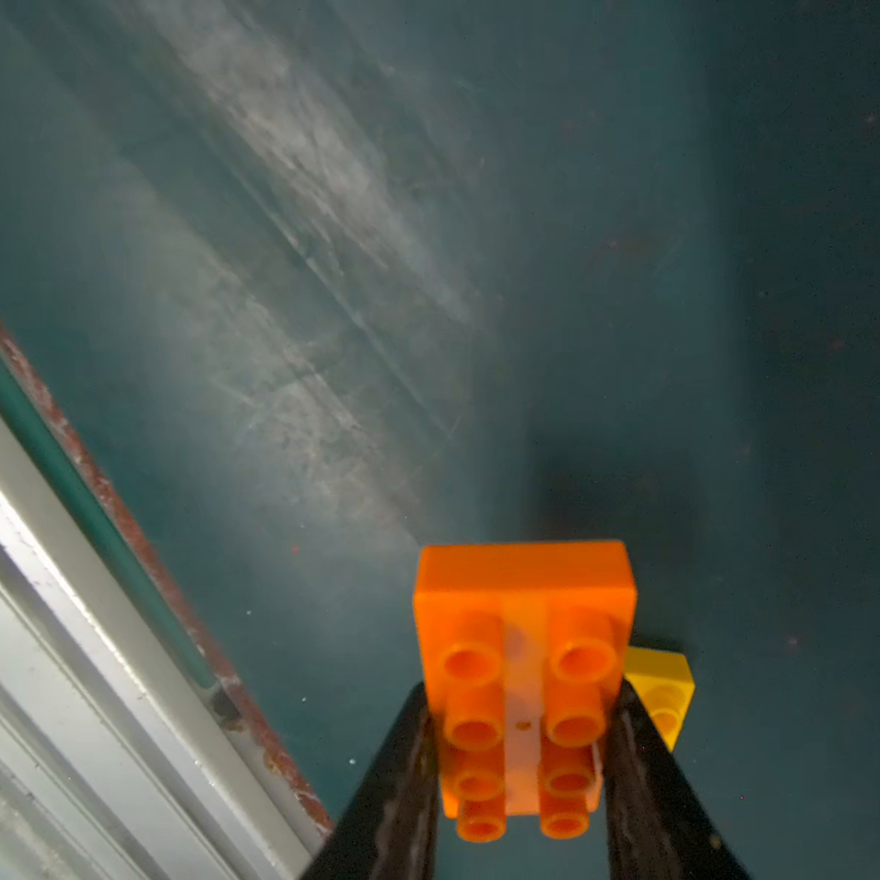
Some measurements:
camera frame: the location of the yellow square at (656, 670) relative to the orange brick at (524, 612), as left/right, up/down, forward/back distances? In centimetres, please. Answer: right by 3.7, down by 3.2, forward by 5.3
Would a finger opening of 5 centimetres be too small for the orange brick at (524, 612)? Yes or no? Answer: no
